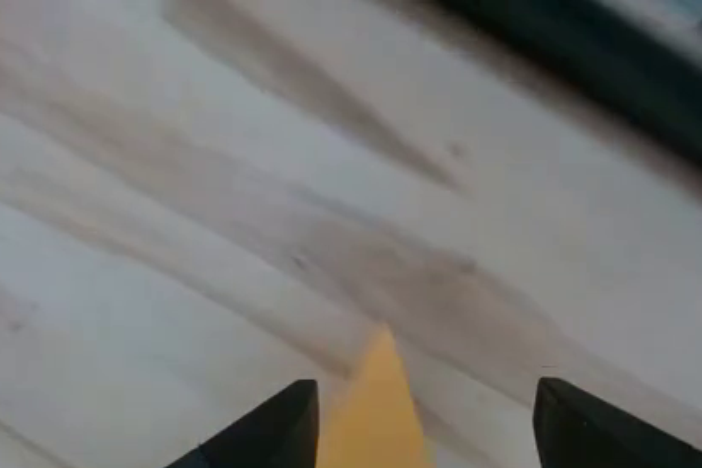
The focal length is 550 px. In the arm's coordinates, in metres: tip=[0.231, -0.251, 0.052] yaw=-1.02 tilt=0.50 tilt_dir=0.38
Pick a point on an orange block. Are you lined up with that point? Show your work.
Orange block: pixel (369, 446)
Spot straight below the gripper: (396, 396)
Gap right in the picture ≈ -0.008 m
Gap up in the picture ≈ -0.014 m
Picture right, in the arm's axes = (cos(yaw), sin(yaw)) = (cos(-1.02), sin(-1.02)) = (0.523, -0.852)
Picture up, in the arm's axes = (-sin(yaw), cos(yaw)) = (0.852, 0.523)
Move = gap right * picture right + gap up * picture up = -0.008 * (0.523, -0.852) + (-0.014) * (0.852, 0.523) = (-0.016, -0.001) m
New position = tip + move = (0.231, -0.251) + (-0.016, -0.001) = (0.215, -0.252) m
Length of the move = sqrt((-0.016)^2 + (-0.001)^2) = 0.016 m
Lined up (within 0.02 m)? 0.016 < 0.02, so yes
